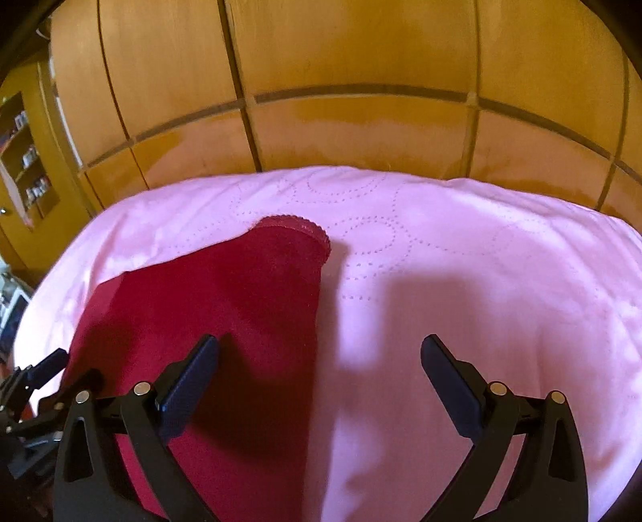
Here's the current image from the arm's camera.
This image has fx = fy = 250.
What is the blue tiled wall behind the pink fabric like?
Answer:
The tiled wall isn't blue; it is an orange-brown colour with darker lines between the tiles.
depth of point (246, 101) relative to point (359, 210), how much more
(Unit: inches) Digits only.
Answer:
2.4
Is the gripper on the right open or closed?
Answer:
It is open.
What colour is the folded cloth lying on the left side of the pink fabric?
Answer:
The folded cloth is dark red.
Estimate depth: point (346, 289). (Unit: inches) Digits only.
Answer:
8.5
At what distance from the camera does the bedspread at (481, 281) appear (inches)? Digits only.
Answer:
7.9
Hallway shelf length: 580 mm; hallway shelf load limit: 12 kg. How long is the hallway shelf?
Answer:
The hallway shelf is 580 mm long.
